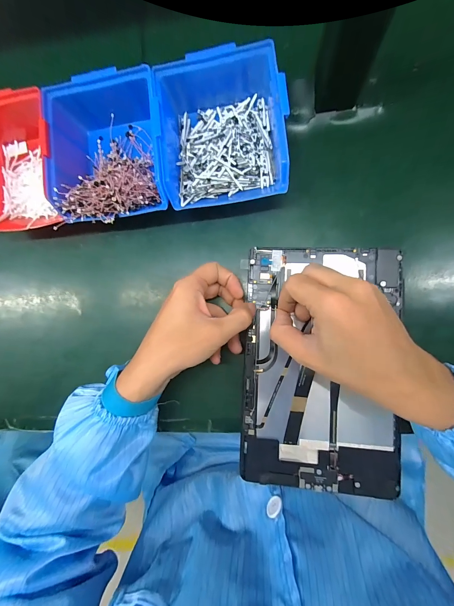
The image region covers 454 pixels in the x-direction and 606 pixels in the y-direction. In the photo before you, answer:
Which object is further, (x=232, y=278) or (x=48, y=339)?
(x=48, y=339)

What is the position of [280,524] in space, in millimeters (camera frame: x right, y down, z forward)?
(50, 208, 253)

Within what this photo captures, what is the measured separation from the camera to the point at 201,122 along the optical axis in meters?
0.317

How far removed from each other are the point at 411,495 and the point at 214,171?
543 millimetres

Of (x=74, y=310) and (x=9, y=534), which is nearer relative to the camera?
(x=9, y=534)

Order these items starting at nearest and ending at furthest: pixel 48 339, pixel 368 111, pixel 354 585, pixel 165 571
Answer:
pixel 354 585 → pixel 165 571 → pixel 368 111 → pixel 48 339

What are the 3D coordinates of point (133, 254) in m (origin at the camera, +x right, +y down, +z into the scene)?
(-0.117, -0.060, 0.335)

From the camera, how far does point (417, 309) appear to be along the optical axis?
0.947 ft

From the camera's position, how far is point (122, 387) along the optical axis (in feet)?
0.780

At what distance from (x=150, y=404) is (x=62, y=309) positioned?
0.580 ft

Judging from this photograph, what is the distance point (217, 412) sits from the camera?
1.012ft

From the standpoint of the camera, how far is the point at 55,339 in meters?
0.341

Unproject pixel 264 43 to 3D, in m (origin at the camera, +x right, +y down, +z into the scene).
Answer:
(0.035, -0.240, 0.249)

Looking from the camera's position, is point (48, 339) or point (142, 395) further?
point (48, 339)

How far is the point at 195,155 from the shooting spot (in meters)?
0.307

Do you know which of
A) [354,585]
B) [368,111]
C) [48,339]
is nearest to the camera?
[354,585]

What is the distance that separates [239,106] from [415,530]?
0.512m

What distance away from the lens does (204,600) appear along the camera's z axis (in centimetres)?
20.2

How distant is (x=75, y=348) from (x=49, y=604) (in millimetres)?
226

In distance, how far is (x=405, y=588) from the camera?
0.206m

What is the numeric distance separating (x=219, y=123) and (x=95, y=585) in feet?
1.571

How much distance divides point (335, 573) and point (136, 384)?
0.707 ft

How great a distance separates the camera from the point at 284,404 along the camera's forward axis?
277mm
